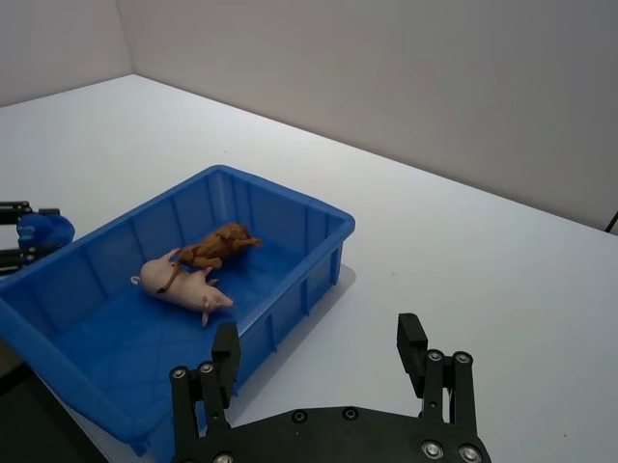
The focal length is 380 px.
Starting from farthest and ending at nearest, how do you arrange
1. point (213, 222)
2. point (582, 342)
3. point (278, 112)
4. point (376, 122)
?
1. point (278, 112)
2. point (376, 122)
3. point (213, 222)
4. point (582, 342)

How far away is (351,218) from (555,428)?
221mm

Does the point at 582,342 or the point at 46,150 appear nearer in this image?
the point at 582,342

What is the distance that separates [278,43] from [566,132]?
43.0cm

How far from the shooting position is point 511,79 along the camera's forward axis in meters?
0.440

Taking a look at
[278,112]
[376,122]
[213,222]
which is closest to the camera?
[213,222]

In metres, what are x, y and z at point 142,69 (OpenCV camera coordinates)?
(-0.384, -0.378, 0.880)

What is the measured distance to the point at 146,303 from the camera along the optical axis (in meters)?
0.353

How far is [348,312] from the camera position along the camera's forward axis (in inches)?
13.89

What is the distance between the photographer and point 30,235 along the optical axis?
346 mm

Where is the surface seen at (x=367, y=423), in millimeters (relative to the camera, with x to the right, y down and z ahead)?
(17, 56, 109)

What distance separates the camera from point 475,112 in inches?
18.98

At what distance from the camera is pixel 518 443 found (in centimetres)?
26.4

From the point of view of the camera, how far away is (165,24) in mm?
749

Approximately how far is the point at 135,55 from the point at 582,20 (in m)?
0.853

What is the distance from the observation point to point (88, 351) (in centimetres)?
31.4

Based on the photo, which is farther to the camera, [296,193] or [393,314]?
[296,193]

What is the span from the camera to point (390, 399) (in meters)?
0.287

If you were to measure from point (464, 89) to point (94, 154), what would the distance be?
21.28 inches

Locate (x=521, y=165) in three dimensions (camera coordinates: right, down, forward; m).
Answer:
(0.273, -0.085, 0.479)

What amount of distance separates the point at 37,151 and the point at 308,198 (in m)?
0.482

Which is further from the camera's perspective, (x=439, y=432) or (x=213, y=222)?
(x=213, y=222)

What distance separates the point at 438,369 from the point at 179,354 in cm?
23.7
